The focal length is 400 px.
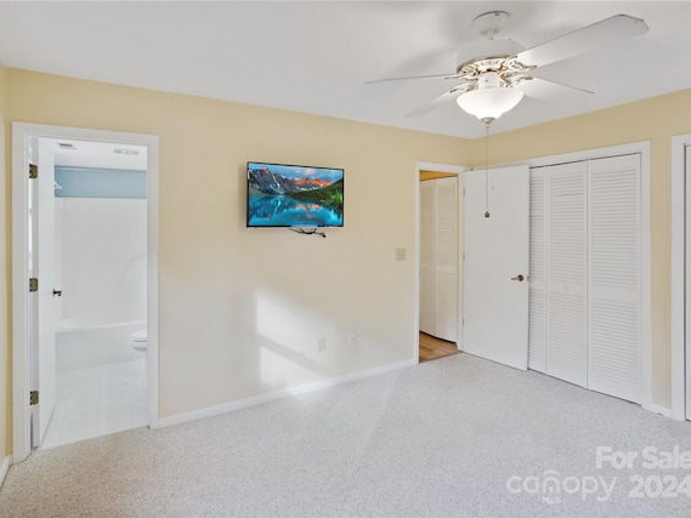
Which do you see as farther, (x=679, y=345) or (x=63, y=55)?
(x=679, y=345)

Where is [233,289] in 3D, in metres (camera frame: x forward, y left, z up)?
(3.01, 0.86, -0.23)

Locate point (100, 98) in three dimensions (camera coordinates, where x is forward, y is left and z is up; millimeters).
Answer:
(2503, 1585, 1035)

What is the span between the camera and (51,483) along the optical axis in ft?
6.98

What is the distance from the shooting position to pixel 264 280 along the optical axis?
3.14m

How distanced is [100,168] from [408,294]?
12.7 ft

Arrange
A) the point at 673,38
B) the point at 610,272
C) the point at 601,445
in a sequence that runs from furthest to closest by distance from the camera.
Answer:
the point at 610,272 > the point at 601,445 > the point at 673,38

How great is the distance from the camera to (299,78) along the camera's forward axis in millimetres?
2533

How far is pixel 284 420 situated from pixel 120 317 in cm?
293

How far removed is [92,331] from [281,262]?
2.37 metres

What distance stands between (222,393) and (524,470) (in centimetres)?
209

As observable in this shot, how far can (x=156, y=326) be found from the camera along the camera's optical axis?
2719mm

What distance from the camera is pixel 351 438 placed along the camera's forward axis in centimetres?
262

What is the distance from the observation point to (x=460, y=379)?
3676 millimetres

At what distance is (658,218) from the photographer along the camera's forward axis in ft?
9.86

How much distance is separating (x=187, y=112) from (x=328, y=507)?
264cm

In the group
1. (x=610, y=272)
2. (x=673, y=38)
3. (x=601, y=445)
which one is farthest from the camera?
(x=610, y=272)

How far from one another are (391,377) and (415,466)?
1405mm

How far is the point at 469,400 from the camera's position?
3207mm

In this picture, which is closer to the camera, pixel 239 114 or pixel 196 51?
pixel 196 51

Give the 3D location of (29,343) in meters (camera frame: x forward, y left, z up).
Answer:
(2.43, 1.99, -0.53)

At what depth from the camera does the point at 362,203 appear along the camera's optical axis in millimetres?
3650

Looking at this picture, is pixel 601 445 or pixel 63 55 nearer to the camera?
pixel 63 55
